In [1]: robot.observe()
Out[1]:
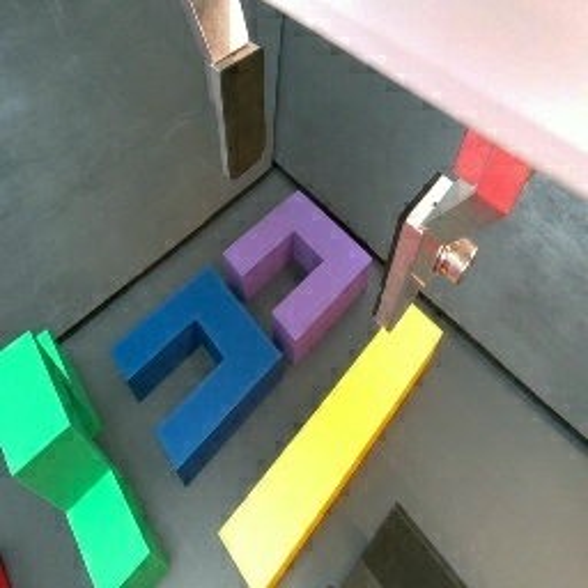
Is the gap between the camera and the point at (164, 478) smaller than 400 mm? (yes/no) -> yes
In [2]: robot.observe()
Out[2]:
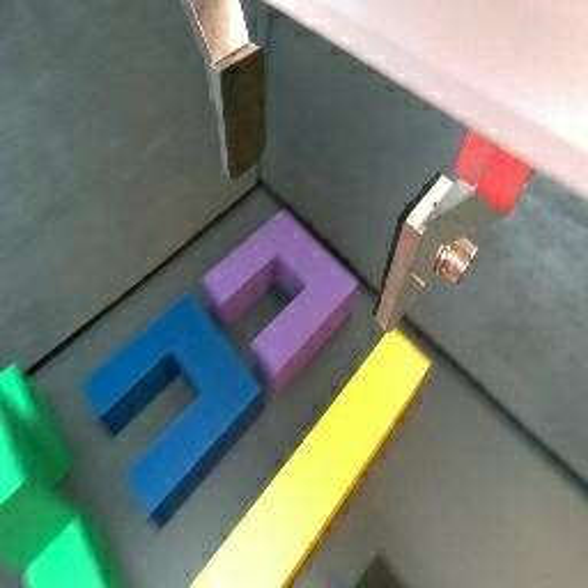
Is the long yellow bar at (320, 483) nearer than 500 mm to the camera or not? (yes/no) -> yes
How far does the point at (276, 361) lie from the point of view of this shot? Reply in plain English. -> I'd estimate 285 mm.
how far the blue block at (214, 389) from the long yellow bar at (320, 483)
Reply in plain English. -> approx 94 mm
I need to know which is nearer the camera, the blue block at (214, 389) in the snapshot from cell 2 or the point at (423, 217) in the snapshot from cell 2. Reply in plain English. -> Looks like the point at (423, 217) in the snapshot from cell 2.
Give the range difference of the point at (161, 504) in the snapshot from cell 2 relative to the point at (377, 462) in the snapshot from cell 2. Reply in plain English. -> -40 mm, approximately.
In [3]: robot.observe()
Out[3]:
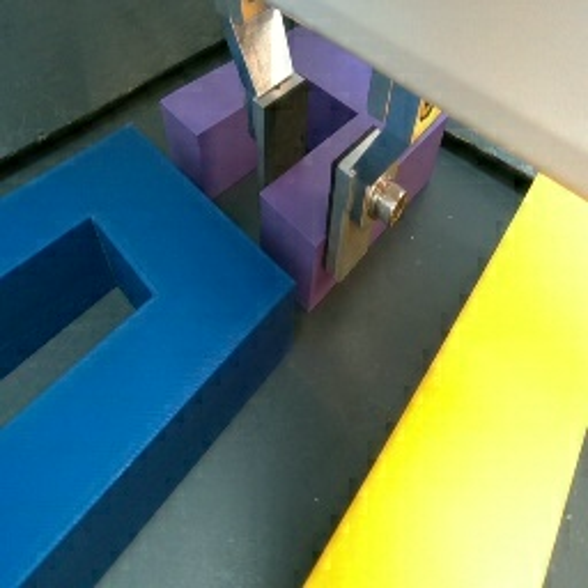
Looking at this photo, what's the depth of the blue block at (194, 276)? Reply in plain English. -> Somewhere near 118 mm.
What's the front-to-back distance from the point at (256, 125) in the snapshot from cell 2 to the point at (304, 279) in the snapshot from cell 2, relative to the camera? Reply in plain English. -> Just about 157 mm.
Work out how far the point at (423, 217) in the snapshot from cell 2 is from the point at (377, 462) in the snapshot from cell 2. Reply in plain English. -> Around 209 mm.
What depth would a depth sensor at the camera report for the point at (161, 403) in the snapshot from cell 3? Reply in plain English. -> 97 mm from the camera.
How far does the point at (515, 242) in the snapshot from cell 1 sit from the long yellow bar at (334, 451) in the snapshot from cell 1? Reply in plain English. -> It's about 209 mm.
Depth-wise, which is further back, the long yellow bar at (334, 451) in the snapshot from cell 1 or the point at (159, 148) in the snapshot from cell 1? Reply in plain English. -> The point at (159, 148) in the snapshot from cell 1, I'd say.
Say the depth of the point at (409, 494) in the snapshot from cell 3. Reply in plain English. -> About 82 mm from the camera.
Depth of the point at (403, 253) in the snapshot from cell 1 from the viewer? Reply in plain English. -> Its depth is about 118 mm.
